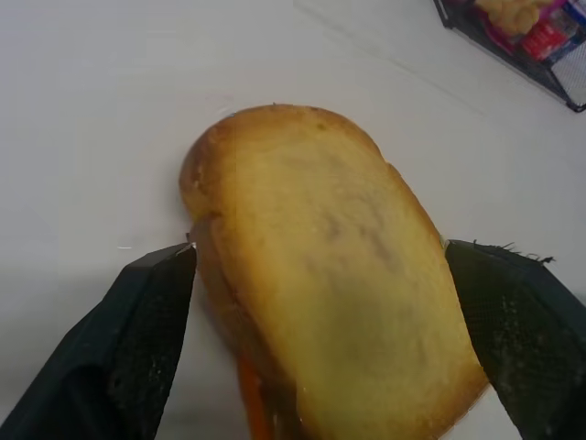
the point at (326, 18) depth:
29.9 centimetres
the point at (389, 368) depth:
11.1 centimetres
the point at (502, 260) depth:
7.9 centimetres
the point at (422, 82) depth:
33.3 centimetres
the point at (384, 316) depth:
11.9 centimetres
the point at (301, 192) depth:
12.8 centimetres
